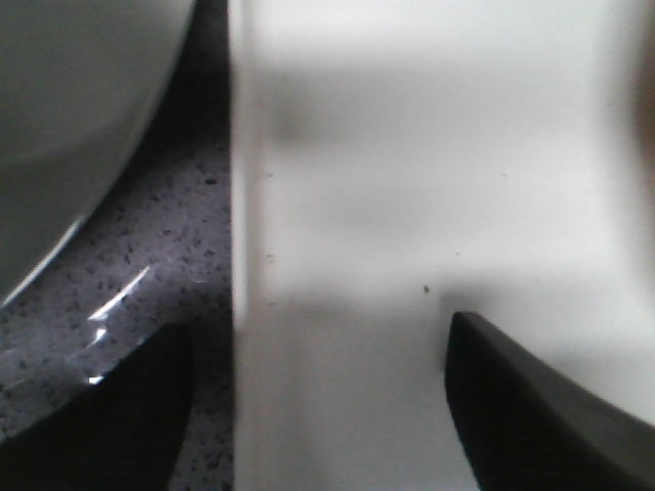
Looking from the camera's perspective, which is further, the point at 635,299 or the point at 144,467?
the point at 635,299

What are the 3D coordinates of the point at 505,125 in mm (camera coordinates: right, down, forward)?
(49, -26, 134)

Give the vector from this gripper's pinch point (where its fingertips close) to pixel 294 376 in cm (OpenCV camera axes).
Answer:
(-0.7, 0.8, 0.7)

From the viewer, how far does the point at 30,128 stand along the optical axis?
0.401 ft

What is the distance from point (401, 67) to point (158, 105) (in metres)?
0.064

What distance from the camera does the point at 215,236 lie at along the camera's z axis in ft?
0.423

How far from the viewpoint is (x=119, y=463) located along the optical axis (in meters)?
0.083

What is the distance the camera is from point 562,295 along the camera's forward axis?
131mm

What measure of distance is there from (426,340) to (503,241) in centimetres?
3.2

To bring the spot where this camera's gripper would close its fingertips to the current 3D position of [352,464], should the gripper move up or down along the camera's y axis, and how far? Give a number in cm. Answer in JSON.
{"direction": "down", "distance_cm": 2.9}

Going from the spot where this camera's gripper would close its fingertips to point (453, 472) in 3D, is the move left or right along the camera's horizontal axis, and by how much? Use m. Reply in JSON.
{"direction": "right", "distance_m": 0.033}

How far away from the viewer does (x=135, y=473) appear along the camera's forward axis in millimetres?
90

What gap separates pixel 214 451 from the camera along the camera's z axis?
126 millimetres

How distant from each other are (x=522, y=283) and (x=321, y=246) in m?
0.053

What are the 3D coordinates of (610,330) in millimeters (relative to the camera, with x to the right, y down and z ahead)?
(75, 27, 131)

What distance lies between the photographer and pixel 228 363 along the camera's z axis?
127 mm

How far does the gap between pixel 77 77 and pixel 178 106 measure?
24mm

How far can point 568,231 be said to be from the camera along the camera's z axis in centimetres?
13.2

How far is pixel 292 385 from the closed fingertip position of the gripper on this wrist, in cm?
1.4

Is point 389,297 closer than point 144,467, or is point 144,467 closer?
point 144,467

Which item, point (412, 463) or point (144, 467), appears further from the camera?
point (412, 463)

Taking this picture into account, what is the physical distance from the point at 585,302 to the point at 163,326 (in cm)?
10.5

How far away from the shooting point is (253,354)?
0.418ft

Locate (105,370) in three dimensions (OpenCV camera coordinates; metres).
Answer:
(-0.037, 0.026, 0.088)

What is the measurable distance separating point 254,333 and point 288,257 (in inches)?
0.83
